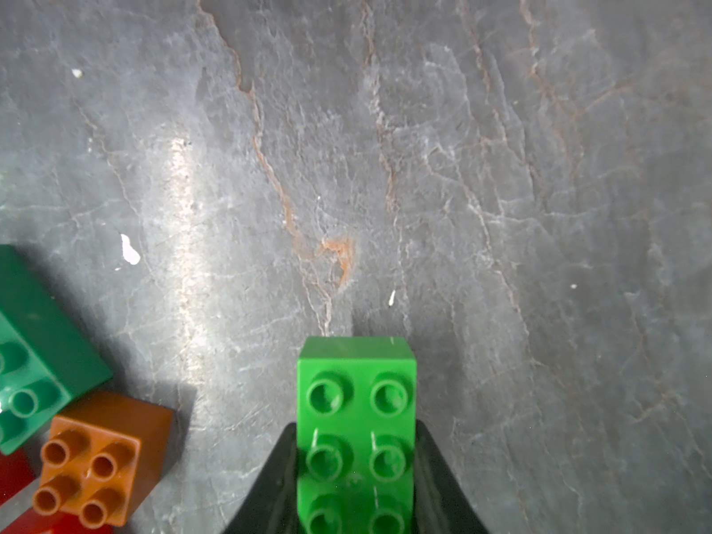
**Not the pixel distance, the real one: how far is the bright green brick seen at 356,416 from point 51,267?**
13.2cm

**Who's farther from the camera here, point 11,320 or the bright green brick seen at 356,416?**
point 11,320

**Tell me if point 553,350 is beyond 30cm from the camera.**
no

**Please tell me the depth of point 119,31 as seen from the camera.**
11.1cm

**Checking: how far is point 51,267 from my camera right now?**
11.8cm

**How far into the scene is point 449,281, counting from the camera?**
11.9cm

